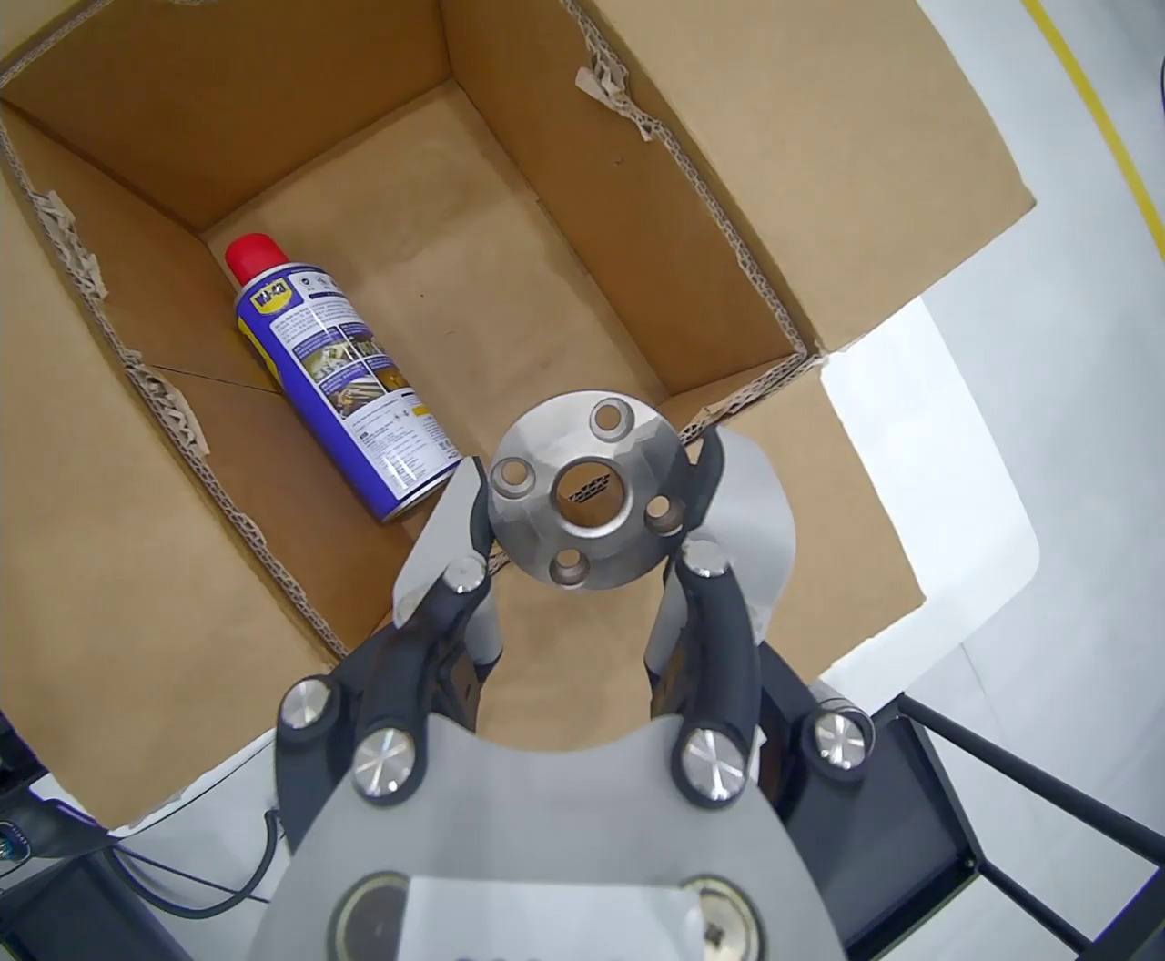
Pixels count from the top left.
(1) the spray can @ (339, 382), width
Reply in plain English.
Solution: Somewhere near 0.062 meters.
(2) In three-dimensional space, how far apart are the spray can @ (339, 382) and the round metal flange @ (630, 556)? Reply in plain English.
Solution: Somewhere around 0.211 meters.
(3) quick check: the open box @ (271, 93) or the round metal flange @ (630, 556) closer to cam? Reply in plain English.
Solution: That's the round metal flange.
